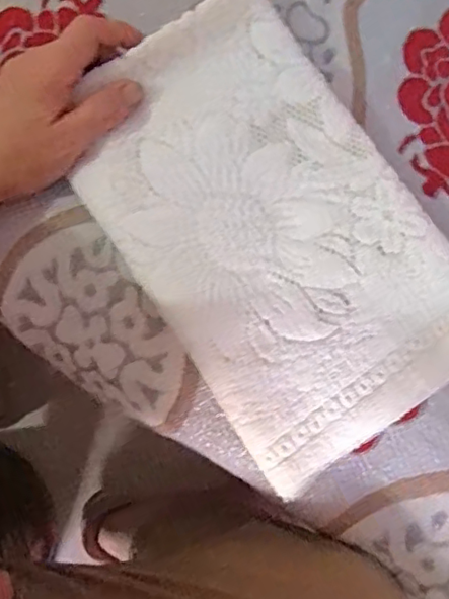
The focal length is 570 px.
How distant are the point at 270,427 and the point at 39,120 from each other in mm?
243

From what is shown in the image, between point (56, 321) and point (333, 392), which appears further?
point (56, 321)

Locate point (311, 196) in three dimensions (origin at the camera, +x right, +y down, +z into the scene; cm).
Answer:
(5.9, -7.0, 38.3)

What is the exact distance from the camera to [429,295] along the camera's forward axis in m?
0.372

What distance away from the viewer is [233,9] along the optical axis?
0.390 meters

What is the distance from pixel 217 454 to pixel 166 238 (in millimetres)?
157

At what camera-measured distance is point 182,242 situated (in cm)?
37.6

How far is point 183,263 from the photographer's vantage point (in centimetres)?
37.2

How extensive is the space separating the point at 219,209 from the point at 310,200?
6.2 cm

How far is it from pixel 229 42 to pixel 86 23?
98 millimetres

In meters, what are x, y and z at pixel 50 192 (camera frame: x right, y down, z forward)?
(-0.123, -0.076, 0.409)

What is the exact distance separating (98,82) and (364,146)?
185 millimetres

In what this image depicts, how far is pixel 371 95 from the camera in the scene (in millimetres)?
417

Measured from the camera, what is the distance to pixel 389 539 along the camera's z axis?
0.392 metres

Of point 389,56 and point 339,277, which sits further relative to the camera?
point 389,56

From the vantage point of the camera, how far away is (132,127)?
0.387m

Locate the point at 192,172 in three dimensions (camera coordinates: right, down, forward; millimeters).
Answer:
(-22, -86, 384)

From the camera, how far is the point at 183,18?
0.383m

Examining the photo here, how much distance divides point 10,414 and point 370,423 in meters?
0.591

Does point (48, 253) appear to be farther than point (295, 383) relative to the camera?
Yes

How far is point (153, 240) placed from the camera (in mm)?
375
